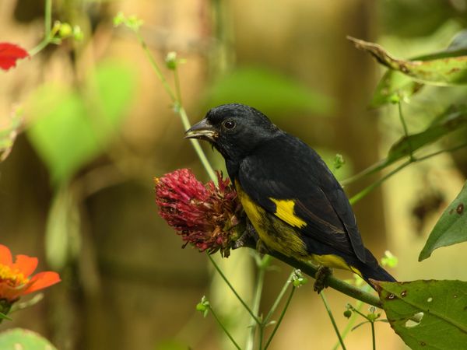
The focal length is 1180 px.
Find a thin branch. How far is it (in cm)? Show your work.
Location: (330, 280)
Edge pixels: (270, 251), (381, 306)
Size in the image = √((381 − 270)² + (306 − 251)²) = 124 px
Actual size ≈ 4.5 cm
Distance from the camera = focal length × actual size / size in the image = 1180 × 4.5 / 124 = 42.8 cm
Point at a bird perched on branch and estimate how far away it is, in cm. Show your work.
Location: (286, 190)
Edge pixels: (212, 110), (370, 284)
Size in the image = √((370 − 212)² + (284 − 110)²) = 235 px
Actual size ≈ 9.7 cm
Distance from the camera = focal length × actual size / size in the image = 1180 × 9.7 / 235 = 48.7 cm
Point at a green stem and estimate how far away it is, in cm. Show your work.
Location: (177, 106)
Edge pixels: (138, 32), (216, 181)
Size in the image = √((216 − 138)² + (181 − 32)²) = 168 px
Actual size ≈ 7.2 cm
Distance from the camera = focal length × actual size / size in the image = 1180 × 7.2 / 168 = 50.6 cm
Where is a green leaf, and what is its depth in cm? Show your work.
Location: (266, 92)
Edge pixels: (212, 85), (333, 103)
Size in the image = √((333 − 212)² + (103 − 85)²) = 122 px
Actual size ≈ 6.4 cm
Distance from the camera = focal length × actual size / size in the image = 1180 × 6.4 / 122 = 61.9 cm
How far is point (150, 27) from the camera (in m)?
0.749
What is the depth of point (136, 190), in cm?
76.0
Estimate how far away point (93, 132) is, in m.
0.624
